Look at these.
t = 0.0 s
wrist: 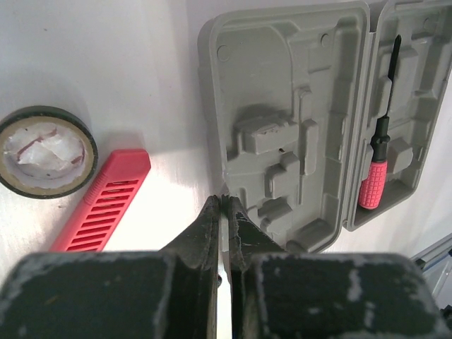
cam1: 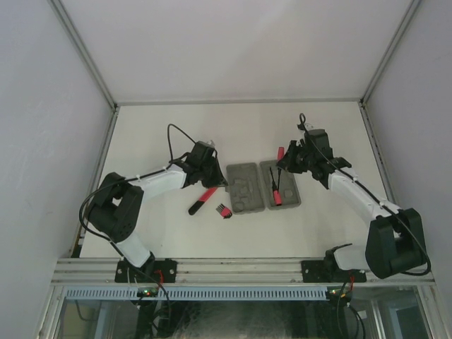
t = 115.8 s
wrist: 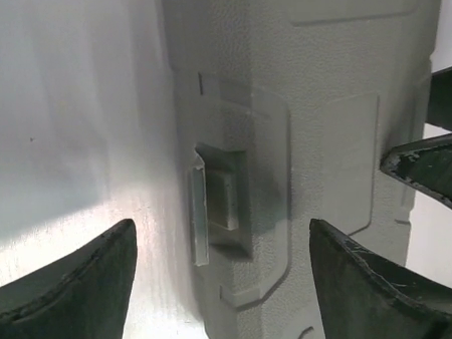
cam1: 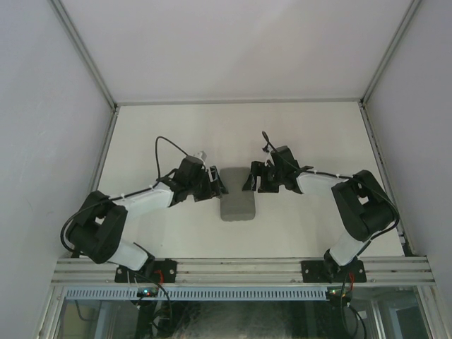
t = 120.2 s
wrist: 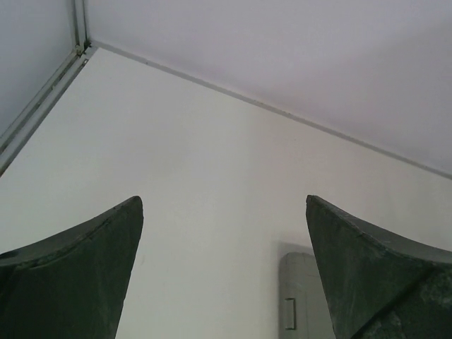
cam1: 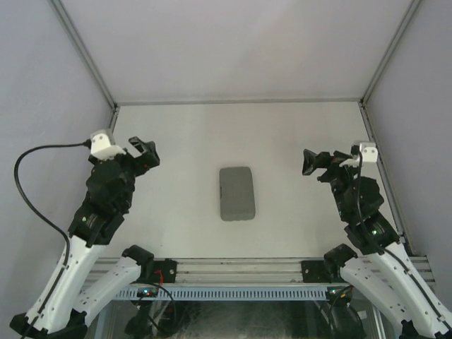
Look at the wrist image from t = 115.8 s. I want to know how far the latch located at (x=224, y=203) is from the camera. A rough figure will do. About 14 cm
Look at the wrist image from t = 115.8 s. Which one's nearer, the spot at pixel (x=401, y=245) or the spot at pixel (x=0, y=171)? The spot at pixel (x=0, y=171)
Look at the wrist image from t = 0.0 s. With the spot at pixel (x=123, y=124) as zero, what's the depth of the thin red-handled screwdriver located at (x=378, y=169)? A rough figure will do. About 11 cm
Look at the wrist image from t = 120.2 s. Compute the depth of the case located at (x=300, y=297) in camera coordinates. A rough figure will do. About 43 cm
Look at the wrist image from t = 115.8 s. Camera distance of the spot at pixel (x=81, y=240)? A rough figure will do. About 16 cm
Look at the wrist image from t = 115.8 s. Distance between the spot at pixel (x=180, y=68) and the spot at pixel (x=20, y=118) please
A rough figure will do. About 6 cm
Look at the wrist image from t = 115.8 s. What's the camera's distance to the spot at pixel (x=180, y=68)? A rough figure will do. About 14 cm
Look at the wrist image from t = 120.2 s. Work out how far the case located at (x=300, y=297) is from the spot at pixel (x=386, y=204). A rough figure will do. About 39 cm
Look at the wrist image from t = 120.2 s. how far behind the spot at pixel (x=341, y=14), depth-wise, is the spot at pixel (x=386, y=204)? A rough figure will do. About 14 cm
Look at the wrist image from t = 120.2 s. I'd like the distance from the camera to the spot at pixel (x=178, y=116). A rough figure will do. About 60 cm
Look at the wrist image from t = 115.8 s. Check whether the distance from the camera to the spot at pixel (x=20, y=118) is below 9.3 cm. No
